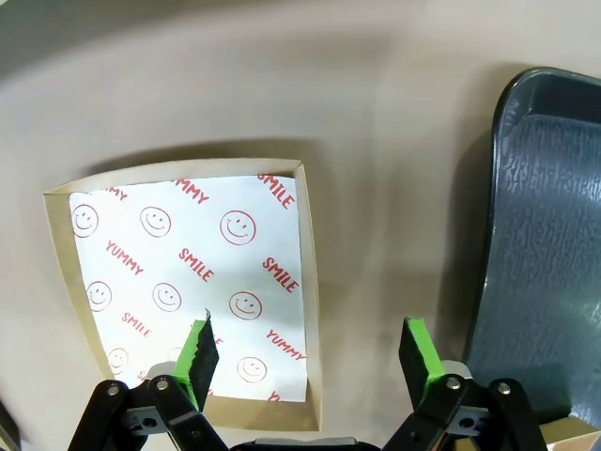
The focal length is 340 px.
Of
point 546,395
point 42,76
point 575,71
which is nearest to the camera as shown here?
point 575,71

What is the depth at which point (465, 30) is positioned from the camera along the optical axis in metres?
0.122

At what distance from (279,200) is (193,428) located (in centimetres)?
10.2

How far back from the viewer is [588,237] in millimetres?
142

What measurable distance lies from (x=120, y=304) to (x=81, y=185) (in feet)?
0.242

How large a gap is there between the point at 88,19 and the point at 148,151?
88 mm

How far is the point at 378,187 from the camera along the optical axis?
15.1 cm

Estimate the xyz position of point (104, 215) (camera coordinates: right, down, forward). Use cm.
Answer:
(-10.5, -1.0, 16.1)

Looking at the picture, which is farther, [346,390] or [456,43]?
[346,390]

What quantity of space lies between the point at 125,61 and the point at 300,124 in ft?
0.314

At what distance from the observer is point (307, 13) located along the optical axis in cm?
12.7

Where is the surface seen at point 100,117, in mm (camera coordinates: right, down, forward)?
(-106, -61, 150)

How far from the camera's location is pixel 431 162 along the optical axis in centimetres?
14.4

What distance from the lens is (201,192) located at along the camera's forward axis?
0.153 m

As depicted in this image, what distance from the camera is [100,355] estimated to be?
0.169 metres

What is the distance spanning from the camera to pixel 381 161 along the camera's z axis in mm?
147

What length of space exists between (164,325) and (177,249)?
2.03 inches

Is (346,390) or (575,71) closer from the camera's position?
(575,71)

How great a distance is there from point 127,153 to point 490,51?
18.4 centimetres

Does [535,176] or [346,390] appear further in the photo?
[346,390]

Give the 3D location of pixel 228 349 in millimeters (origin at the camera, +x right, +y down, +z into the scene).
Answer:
(-41, 66, 184)

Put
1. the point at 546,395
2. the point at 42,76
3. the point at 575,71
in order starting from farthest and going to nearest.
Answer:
the point at 546,395, the point at 42,76, the point at 575,71

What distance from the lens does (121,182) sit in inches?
5.97
